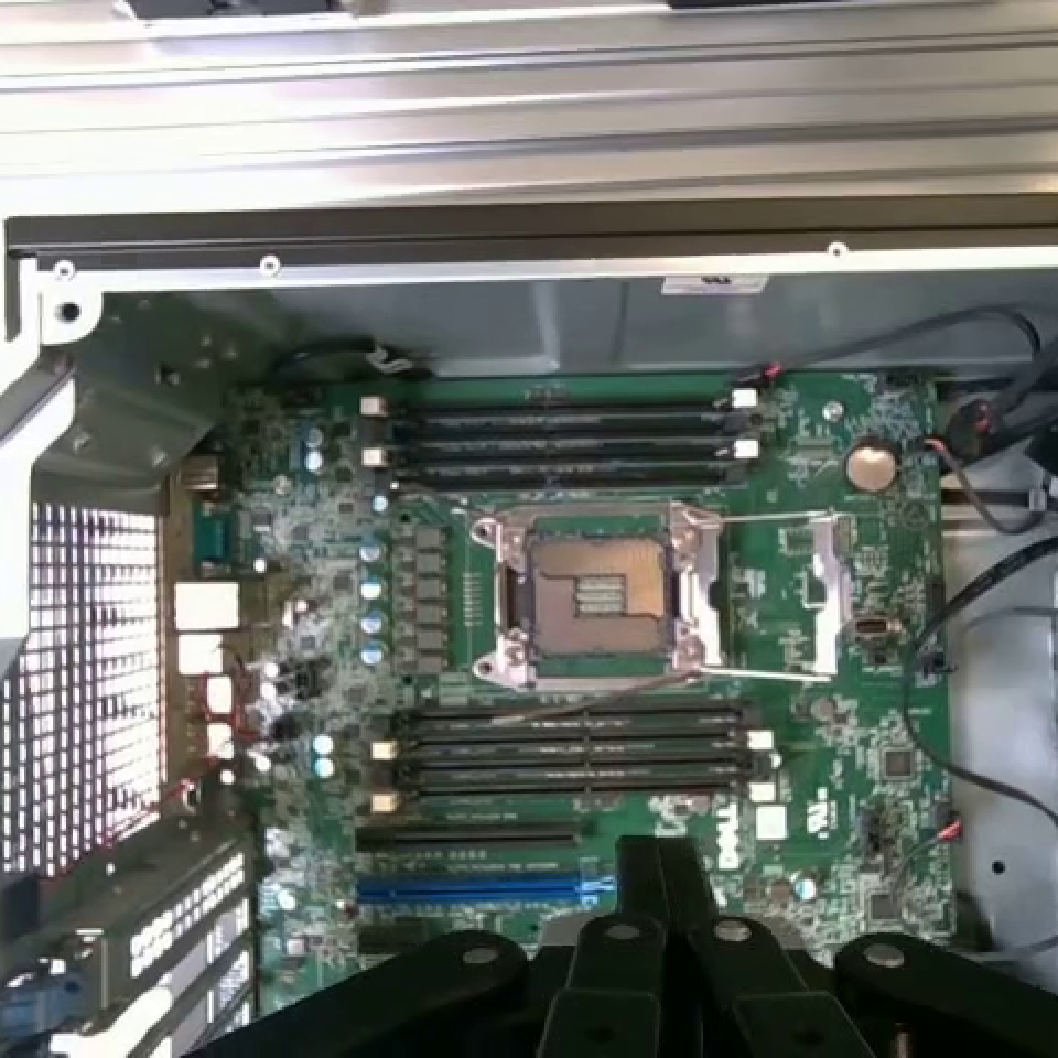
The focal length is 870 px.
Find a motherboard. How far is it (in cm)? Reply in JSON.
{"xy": [558, 616], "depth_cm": 35.5}
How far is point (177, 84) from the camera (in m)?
0.383
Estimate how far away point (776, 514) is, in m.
0.358
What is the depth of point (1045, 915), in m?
0.367
